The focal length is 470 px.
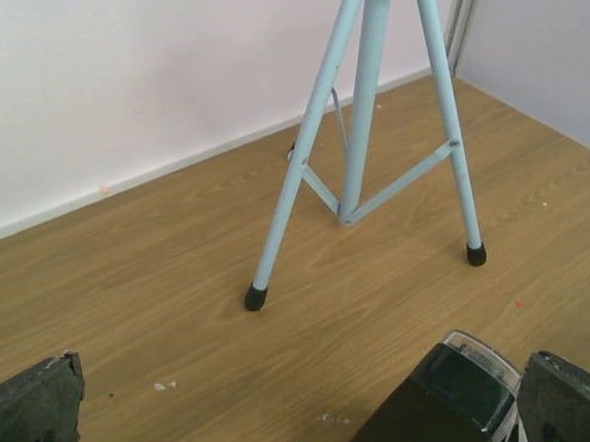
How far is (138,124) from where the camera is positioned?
56.6cm

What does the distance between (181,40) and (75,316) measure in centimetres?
32.3

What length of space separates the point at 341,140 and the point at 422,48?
0.276 meters

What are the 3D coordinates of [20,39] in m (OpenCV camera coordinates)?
(-0.262, -0.173, 0.439)

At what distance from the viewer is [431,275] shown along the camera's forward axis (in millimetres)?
486

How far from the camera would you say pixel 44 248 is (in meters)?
0.499

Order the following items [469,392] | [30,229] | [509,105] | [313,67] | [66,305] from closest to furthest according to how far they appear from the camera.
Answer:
[469,392], [66,305], [30,229], [313,67], [509,105]

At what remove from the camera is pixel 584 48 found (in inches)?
25.97

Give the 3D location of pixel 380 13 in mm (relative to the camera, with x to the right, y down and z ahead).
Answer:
(65, -158, 352)

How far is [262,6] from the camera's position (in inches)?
22.45

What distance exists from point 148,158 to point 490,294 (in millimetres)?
438

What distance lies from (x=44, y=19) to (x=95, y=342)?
1.017 feet

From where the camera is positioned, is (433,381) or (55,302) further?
(55,302)

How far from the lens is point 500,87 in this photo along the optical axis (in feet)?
2.607

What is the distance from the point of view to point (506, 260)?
501 mm

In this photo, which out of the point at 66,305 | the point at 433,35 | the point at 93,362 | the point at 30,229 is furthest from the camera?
the point at 30,229

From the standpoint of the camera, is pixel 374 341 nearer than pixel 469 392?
No

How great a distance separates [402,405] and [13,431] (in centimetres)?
16.3

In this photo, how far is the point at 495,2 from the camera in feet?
2.427

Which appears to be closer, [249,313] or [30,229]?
[249,313]

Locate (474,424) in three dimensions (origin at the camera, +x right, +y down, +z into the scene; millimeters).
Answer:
(68, 77, 176)

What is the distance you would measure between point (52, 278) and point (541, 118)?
745 mm

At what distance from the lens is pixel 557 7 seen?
667 millimetres
